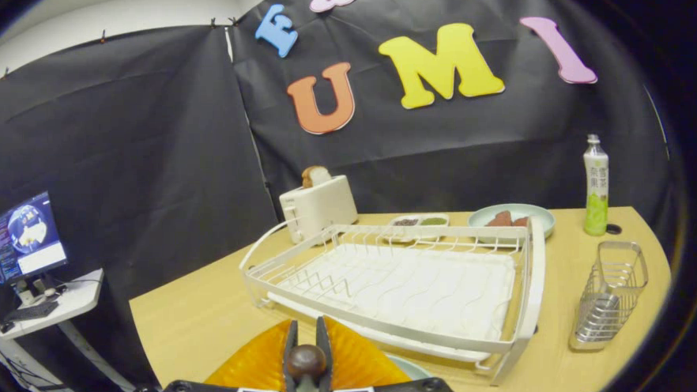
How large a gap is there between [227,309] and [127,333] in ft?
2.494

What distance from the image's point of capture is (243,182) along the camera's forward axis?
3.640ft

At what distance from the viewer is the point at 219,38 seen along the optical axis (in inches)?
40.73

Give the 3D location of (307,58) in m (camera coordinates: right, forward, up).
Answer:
(-0.143, 0.927, 0.678)

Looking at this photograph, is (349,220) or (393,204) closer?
(349,220)

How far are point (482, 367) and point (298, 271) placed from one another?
0.404 metres

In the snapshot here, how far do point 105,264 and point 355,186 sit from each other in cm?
104.6

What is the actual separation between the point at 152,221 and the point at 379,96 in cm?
100.6

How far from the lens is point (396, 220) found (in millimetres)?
753

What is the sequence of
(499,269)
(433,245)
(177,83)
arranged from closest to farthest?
(499,269)
(433,245)
(177,83)

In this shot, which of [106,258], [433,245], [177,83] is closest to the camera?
[433,245]

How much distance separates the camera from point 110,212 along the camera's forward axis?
62.5cm

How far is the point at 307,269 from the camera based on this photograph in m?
0.484

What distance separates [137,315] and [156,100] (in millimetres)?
981

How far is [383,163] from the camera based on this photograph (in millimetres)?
898

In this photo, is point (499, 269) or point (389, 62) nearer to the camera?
point (499, 269)

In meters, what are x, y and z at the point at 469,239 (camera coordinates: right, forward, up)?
(0.256, 0.484, -0.097)

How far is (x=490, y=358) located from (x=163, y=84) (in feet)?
4.537

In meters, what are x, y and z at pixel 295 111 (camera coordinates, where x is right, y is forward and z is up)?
(-0.214, 1.036, 0.428)

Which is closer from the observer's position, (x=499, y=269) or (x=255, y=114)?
(x=499, y=269)

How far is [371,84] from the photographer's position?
0.833 metres

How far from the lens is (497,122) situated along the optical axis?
0.644 m

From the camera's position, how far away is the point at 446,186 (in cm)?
79.1
